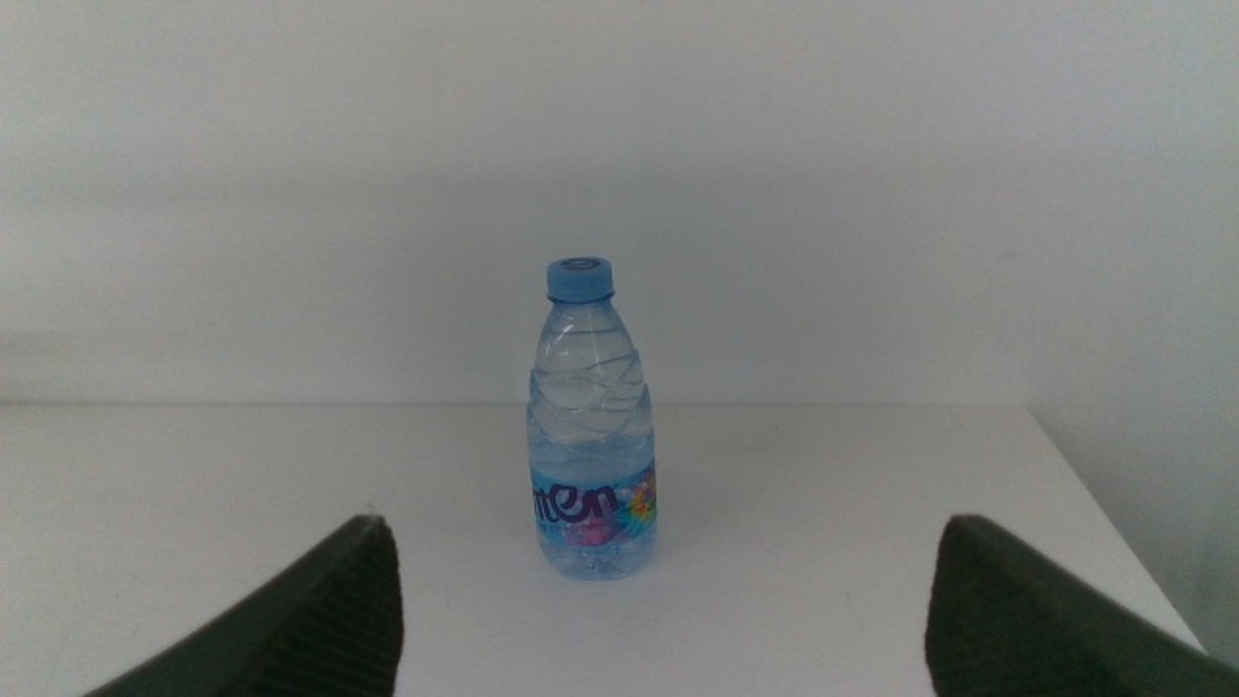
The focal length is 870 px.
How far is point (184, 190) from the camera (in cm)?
63.6
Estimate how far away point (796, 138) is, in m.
0.573
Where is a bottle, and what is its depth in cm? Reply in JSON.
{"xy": [587, 415], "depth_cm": 42.5}
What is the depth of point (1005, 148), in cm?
56.1
